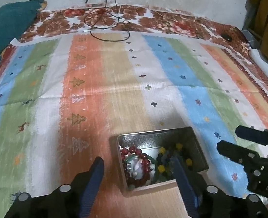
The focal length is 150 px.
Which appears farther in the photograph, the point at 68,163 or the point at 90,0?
the point at 90,0

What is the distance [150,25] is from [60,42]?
0.50 meters

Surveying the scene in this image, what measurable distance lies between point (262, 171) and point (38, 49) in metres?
0.73

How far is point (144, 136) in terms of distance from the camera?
257 mm

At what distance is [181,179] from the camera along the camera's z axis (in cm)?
9.2

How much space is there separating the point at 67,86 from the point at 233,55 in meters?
0.96

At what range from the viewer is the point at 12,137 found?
257 millimetres

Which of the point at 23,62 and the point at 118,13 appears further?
the point at 118,13

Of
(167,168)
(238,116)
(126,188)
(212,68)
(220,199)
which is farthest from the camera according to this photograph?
(212,68)

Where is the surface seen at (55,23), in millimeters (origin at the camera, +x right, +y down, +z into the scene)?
(-434, -485, 659)

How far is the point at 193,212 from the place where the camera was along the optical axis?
0.06m

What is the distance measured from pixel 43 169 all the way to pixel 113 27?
0.72 meters

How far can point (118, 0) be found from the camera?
813 millimetres

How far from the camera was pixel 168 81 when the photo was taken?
1.451 feet

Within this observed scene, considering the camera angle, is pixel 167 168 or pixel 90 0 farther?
pixel 90 0

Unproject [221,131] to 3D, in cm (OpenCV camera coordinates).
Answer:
(23.5, 5.6, 35.1)

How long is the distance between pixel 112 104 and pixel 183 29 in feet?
2.49

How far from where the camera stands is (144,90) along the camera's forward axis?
0.41 meters

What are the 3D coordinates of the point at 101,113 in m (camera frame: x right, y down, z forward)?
(-0.074, 0.009, 0.339)

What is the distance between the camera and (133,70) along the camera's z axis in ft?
1.51

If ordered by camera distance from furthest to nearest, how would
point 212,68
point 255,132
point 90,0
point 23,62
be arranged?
point 90,0
point 212,68
point 23,62
point 255,132

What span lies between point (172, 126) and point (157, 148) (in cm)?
7.9

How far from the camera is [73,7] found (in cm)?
76.5
